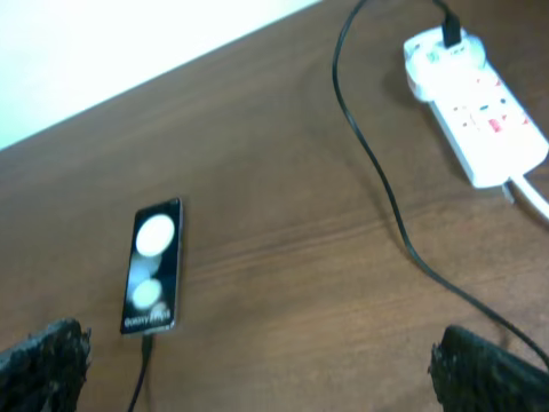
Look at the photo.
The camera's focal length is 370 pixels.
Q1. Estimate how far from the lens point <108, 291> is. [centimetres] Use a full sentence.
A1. From the lens, point <108, 291> is about 44.6cm away.

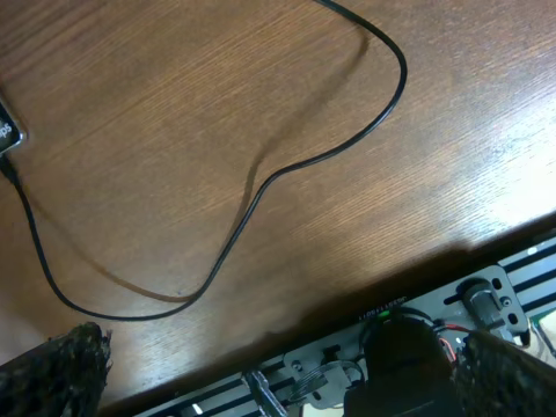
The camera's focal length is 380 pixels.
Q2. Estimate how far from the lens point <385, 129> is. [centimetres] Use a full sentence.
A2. From the lens, point <385, 129> is about 30.0cm away.

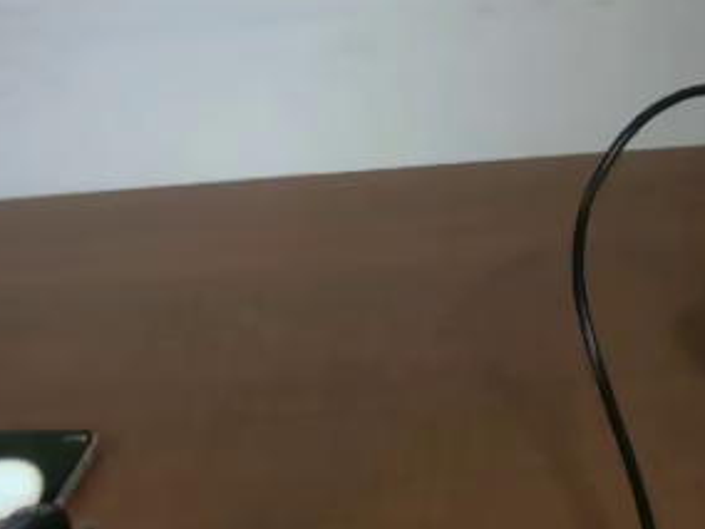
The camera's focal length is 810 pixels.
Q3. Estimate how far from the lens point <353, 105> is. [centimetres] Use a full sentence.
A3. From the lens, point <353, 105> is about 61.7cm away.

